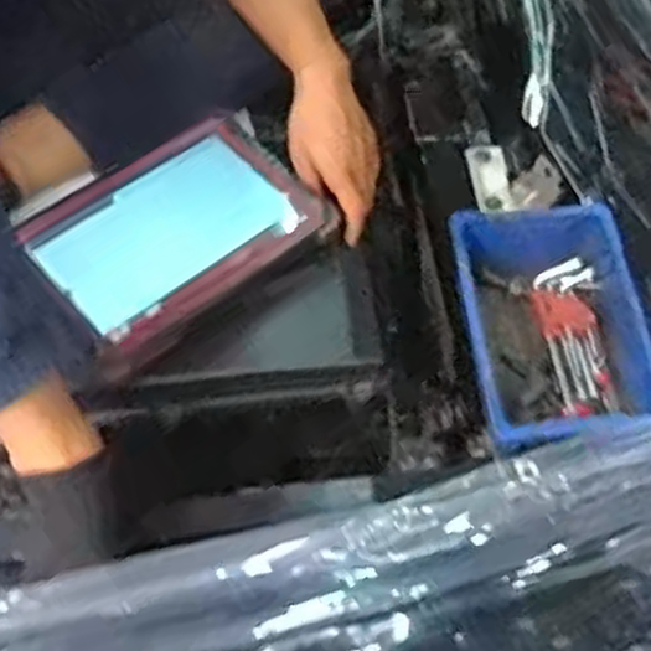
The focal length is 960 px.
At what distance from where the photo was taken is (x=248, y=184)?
907 mm

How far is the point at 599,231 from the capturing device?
861 mm

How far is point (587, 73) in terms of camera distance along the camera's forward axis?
958 millimetres

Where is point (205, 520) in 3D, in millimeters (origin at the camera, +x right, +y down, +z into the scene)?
(-101, 165, 818)

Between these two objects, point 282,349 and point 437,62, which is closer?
point 282,349

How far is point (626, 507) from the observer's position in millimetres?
666

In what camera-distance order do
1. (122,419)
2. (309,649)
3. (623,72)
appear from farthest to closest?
(623,72), (122,419), (309,649)

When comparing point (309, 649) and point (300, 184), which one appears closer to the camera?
point (309, 649)

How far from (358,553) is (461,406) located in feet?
1.110

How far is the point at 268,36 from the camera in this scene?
927 millimetres

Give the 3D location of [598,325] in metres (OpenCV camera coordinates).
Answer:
(0.248, 0.000, 0.856)

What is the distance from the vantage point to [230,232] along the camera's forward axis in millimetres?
888

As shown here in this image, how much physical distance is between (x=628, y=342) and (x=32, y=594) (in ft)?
1.719

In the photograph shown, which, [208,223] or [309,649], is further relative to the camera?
[208,223]

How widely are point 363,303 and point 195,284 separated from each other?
0.162 metres

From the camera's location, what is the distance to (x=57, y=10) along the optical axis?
0.949m

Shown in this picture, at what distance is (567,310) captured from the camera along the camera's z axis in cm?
82.7

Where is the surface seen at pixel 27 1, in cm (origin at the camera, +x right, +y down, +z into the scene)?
(-28.3, -30.9, 93.4)

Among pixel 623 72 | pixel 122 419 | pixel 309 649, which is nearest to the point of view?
pixel 309 649

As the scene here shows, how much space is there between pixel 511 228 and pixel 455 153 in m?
0.179

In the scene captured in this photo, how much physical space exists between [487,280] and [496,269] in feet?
0.043

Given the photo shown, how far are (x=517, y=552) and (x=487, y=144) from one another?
0.522m

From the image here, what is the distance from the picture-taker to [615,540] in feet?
2.122
